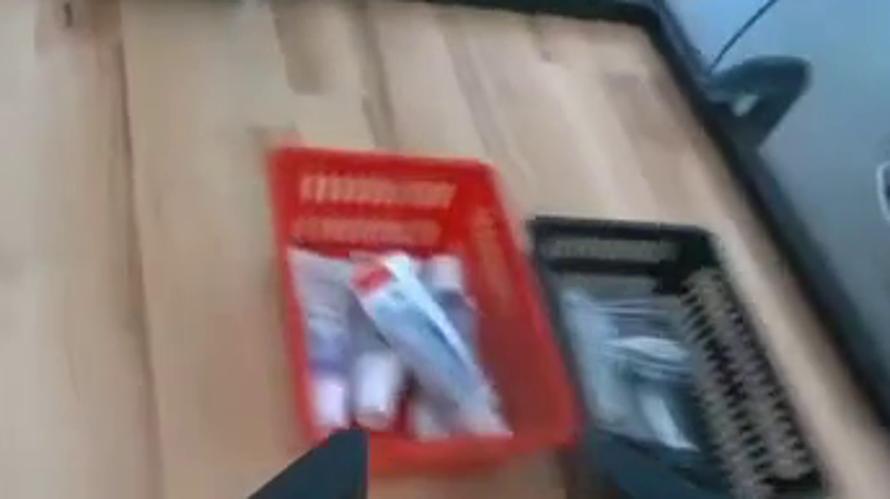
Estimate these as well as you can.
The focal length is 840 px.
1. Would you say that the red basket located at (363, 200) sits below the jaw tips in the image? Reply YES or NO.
NO
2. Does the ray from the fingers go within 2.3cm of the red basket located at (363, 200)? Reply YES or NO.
NO
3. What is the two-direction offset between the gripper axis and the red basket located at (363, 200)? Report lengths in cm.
left: 3.2cm; down: 3.6cm
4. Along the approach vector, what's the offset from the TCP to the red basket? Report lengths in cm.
31.1cm
